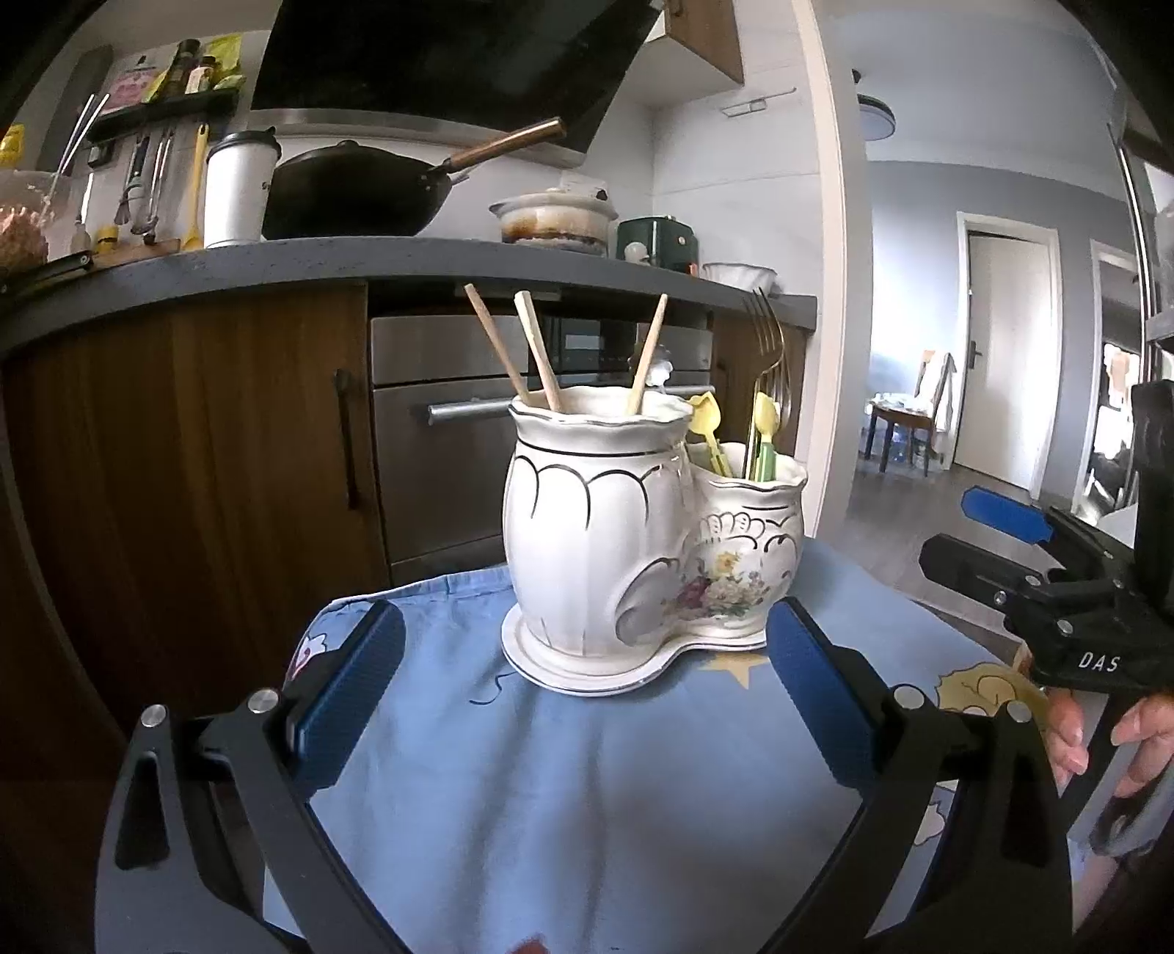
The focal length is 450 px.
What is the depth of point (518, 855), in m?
0.129
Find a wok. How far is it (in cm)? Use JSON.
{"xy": [348, 187], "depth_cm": 46.7}
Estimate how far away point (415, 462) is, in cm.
49.6
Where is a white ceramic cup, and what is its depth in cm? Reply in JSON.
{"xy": [596, 514], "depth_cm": 18.0}
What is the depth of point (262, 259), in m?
0.302
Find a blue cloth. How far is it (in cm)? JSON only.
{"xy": [495, 809], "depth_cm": 14.9}
